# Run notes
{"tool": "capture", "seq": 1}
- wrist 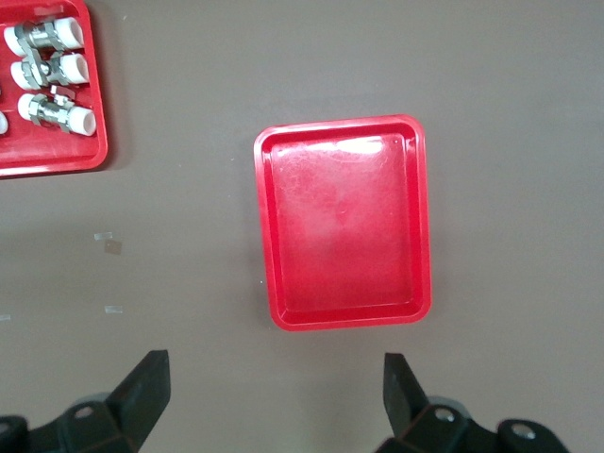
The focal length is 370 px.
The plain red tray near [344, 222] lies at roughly 60.6 cm from the camera.
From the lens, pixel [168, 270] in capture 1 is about 62.8 cm away.
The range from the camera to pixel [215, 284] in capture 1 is 62.9 cm.
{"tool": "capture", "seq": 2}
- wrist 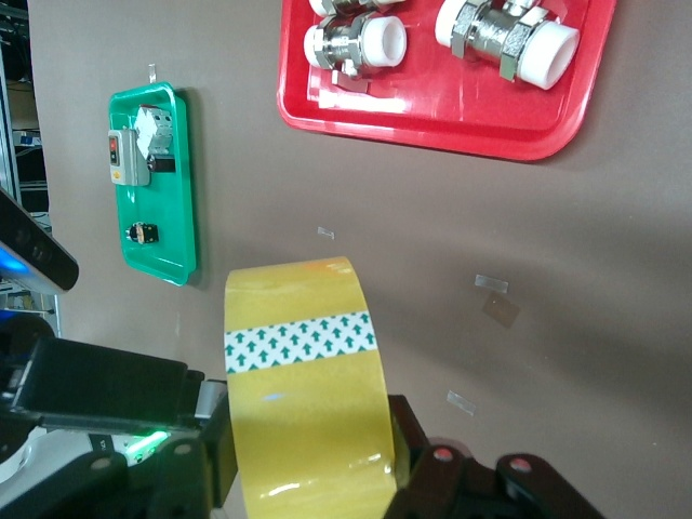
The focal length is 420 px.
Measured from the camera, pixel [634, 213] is 30.4 cm away.
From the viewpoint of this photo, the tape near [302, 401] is 13.2 cm away.
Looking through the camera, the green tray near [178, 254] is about 76.0 cm away.
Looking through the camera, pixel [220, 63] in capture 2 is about 59.8 cm away.
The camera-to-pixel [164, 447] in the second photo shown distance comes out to 11.6 cm.
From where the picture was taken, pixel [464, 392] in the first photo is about 64.1 cm away.
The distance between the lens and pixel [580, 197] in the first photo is 58.9 cm.
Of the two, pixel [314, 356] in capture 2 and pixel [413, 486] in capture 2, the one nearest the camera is pixel [413, 486] in capture 2.
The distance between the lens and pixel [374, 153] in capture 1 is 58.9 cm.
